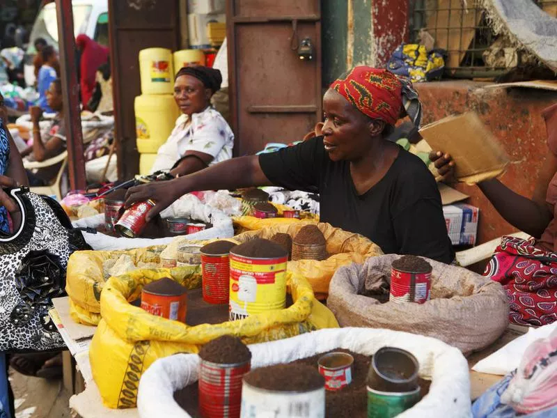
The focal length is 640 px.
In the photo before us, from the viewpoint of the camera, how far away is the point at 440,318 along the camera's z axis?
1.52 m

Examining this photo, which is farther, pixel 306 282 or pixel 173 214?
pixel 173 214

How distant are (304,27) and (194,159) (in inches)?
64.6

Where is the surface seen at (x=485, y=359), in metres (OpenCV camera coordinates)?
(0.50, 0.37, 1.56)

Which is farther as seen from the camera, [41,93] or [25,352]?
[41,93]

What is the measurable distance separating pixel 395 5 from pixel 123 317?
13.3 ft

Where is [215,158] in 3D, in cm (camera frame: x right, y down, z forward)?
(-46, -37, 471)

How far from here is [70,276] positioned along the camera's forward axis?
1.89m

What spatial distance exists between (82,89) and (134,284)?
8.80 m

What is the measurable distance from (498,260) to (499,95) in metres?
1.78

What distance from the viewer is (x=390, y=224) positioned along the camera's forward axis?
2344 millimetres

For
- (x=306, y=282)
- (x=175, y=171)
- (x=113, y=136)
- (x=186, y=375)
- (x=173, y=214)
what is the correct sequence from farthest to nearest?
(x=113, y=136), (x=175, y=171), (x=173, y=214), (x=306, y=282), (x=186, y=375)

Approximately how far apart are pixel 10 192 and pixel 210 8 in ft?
16.0

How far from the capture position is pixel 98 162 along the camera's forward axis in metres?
7.57

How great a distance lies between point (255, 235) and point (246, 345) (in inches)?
38.6

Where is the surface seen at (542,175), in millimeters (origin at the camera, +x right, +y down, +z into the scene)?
(1019, -130, 2486)

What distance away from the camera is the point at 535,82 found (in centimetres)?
352

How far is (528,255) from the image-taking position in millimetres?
2297

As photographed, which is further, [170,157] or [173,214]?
[170,157]

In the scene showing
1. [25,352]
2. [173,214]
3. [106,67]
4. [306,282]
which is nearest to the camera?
[306,282]

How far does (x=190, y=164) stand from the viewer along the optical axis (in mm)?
4434

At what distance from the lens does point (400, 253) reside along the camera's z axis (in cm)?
229

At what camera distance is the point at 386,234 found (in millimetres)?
2348
